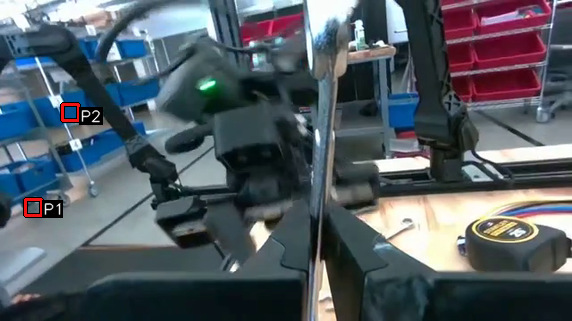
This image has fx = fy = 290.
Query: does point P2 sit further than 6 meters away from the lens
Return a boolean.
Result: false
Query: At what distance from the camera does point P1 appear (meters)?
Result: 2.94
